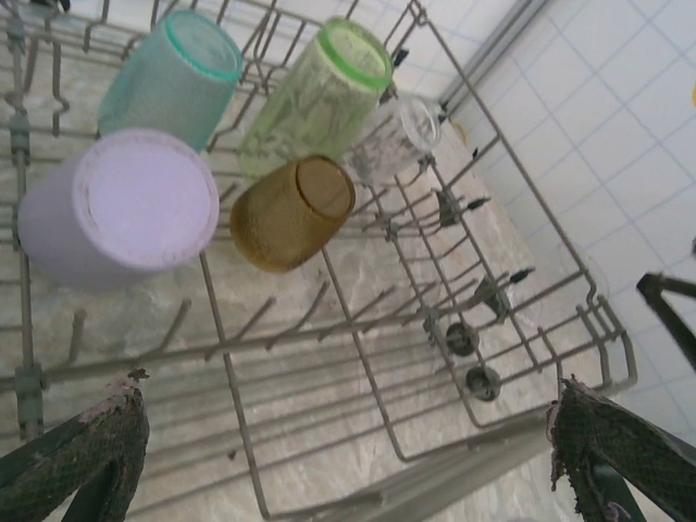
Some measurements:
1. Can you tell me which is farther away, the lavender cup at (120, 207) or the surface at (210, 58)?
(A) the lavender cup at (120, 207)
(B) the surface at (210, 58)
(B)
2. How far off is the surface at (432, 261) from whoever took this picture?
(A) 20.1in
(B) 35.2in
(A)
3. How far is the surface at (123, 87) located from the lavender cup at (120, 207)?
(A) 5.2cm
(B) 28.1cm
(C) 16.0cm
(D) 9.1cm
(C)
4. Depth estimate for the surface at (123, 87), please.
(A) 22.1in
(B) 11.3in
(B)
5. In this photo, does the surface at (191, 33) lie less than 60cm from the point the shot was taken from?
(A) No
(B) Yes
(B)
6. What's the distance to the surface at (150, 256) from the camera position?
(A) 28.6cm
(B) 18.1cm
(B)
